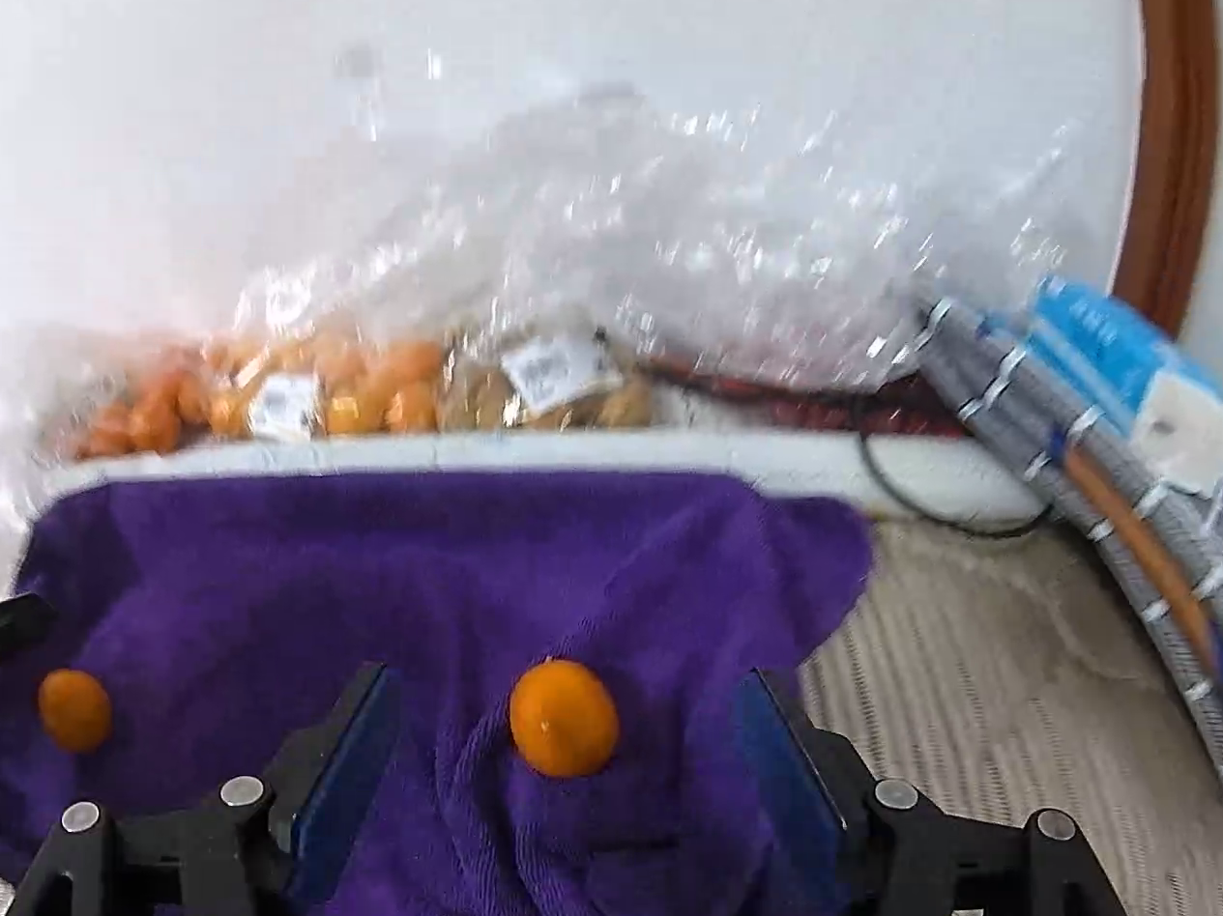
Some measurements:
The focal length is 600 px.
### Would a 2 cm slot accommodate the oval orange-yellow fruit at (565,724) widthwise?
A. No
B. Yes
A. No

